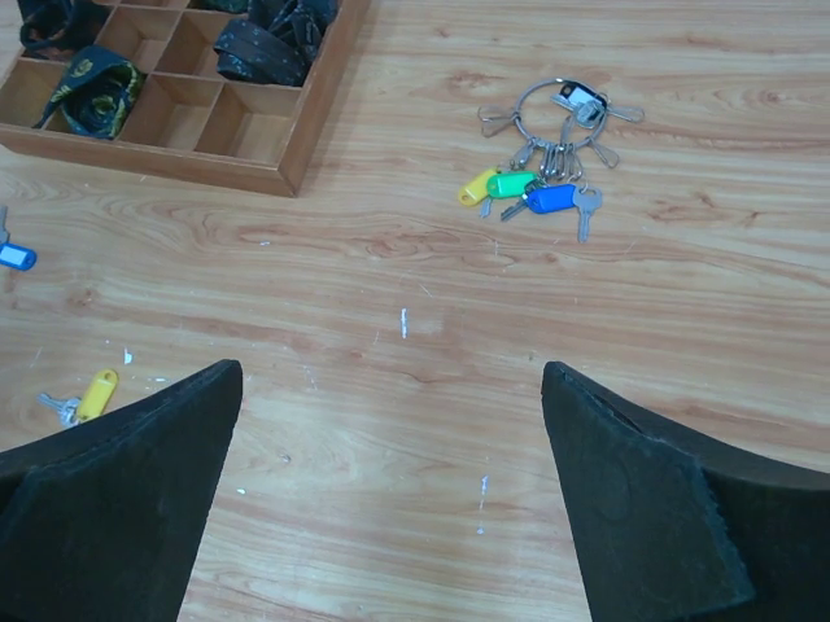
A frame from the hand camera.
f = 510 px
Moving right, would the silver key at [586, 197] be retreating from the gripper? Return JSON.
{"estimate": true}
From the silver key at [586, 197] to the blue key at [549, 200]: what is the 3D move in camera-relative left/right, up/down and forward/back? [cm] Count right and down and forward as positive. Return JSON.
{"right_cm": -3, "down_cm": 0, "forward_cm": 0}
